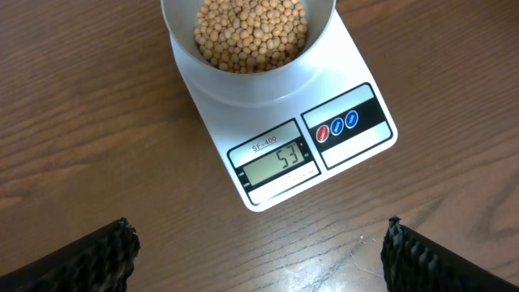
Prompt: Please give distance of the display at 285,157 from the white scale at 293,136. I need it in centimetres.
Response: 2.0

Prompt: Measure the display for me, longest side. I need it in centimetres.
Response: 5.1

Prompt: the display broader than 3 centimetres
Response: No.

